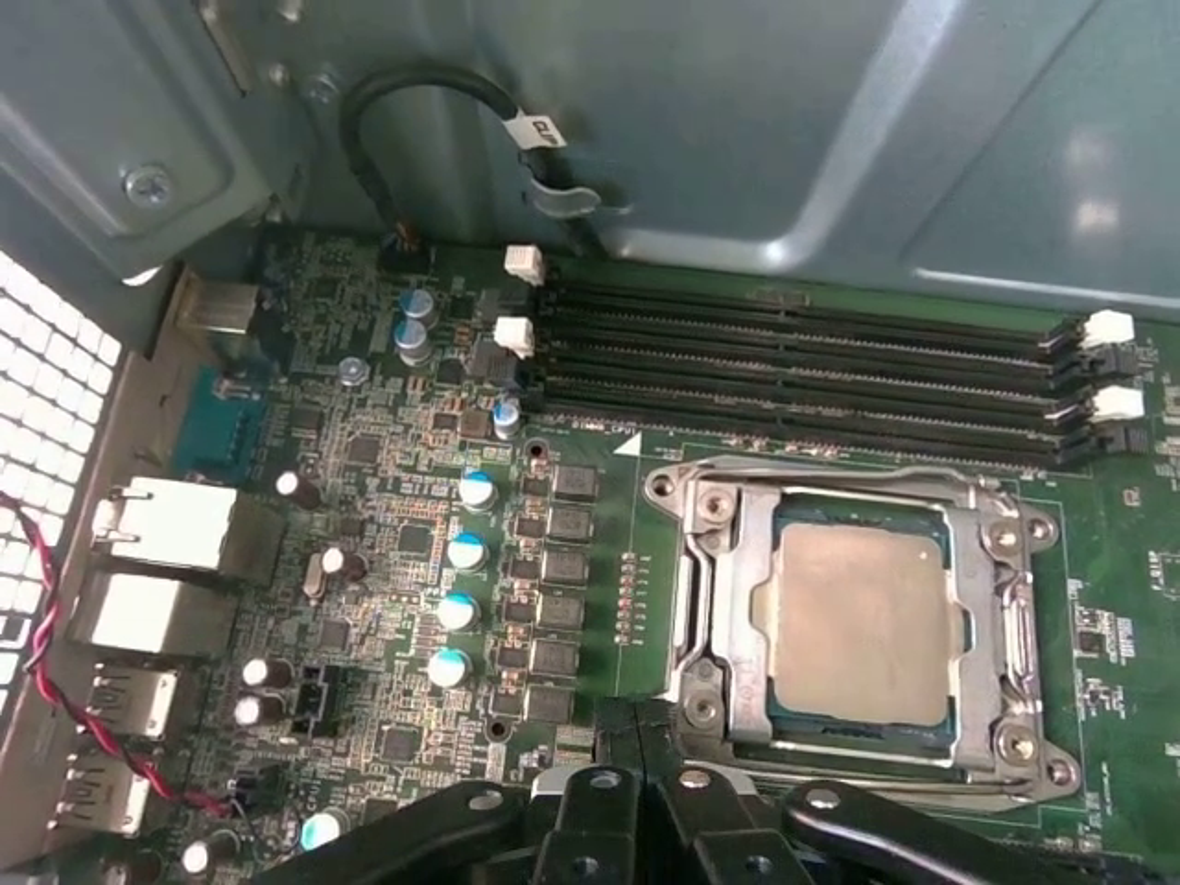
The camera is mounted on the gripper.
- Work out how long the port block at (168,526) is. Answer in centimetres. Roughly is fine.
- about 4cm
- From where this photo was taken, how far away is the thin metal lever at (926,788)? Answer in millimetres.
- about 160mm
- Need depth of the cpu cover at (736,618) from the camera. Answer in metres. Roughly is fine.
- about 0.17m
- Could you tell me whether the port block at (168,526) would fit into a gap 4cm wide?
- yes
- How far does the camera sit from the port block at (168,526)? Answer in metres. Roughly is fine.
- about 0.15m
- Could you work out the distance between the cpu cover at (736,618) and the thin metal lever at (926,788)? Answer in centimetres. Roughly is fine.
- about 6cm
